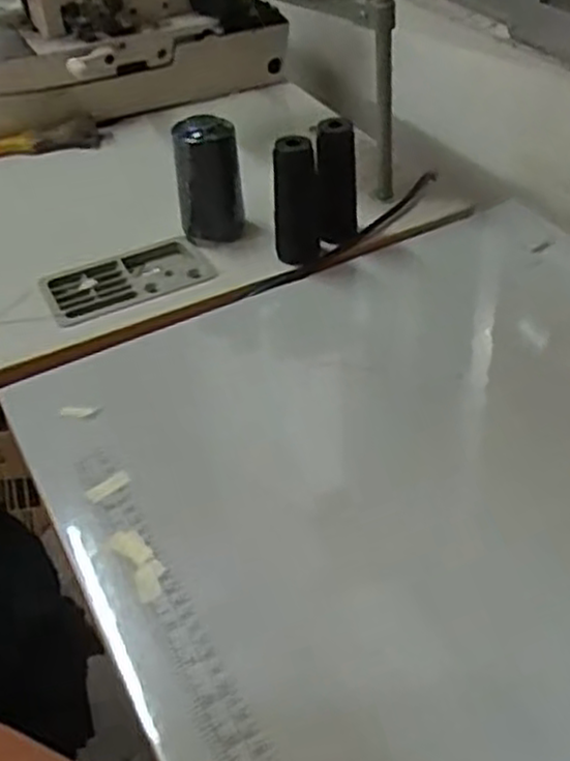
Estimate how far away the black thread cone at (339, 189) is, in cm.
77.8
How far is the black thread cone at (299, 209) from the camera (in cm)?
76.2
